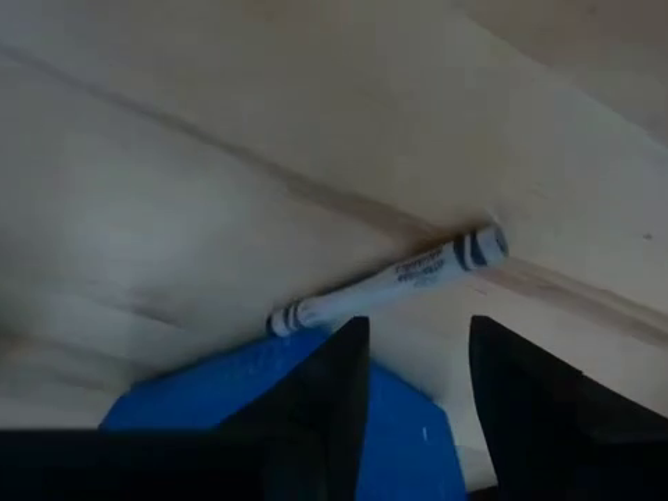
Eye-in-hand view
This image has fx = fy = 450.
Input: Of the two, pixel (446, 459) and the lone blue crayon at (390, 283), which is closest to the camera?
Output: The lone blue crayon at (390, 283)
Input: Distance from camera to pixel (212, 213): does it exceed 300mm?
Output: No
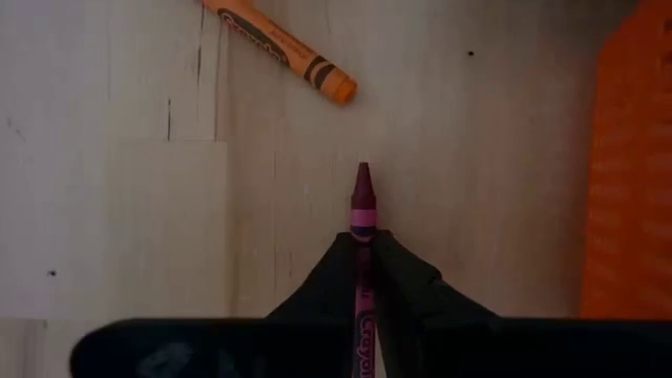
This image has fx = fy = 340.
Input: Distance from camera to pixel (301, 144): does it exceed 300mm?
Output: No
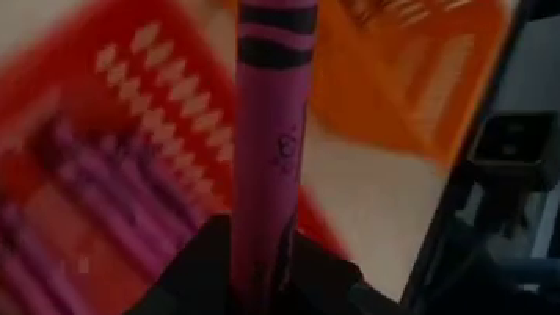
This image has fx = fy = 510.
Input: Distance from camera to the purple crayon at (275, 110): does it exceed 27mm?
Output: Yes
